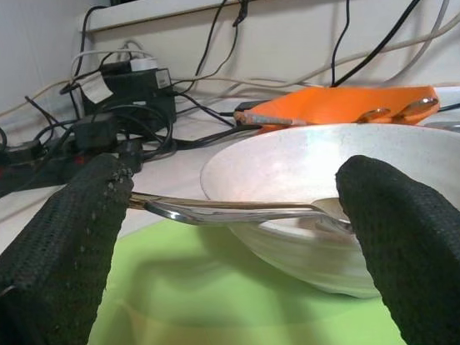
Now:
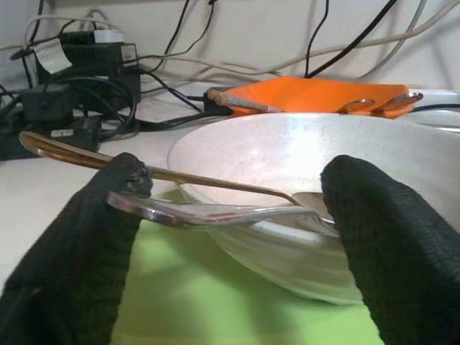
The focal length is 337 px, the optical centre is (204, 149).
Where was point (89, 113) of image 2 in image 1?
[131, 136]
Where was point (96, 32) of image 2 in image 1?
[132, 61]
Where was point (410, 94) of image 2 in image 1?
[425, 100]
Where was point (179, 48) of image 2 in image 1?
[209, 69]
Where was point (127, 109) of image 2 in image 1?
[165, 130]
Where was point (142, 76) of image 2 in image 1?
[176, 97]
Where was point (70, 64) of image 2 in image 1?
[111, 93]
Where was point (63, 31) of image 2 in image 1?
[103, 63]
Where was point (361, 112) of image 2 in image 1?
[380, 120]
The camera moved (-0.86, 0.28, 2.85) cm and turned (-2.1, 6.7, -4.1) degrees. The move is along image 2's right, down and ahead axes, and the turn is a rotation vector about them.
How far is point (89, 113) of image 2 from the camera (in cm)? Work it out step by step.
Match in image 1: (131, 136)
Lens distortion: small
With the camera's turn undone = (131, 136) rotated by (2.1, -6.7, 4.1) degrees = (90, 116)
Disparity in y = 116 − 113 = 3 px, too small to triangulate
Estimated depth ≈ 53.2 cm
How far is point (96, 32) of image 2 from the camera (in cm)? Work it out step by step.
Match in image 1: (132, 61)
Lens distortion: small
With the camera's turn undone = (132, 61) rotated by (2.1, -6.7, 4.1) degrees = (96, 38)
Disparity in y = 38 − 32 = 6 px, too small to triangulate
Estimated depth ≈ 57.3 cm
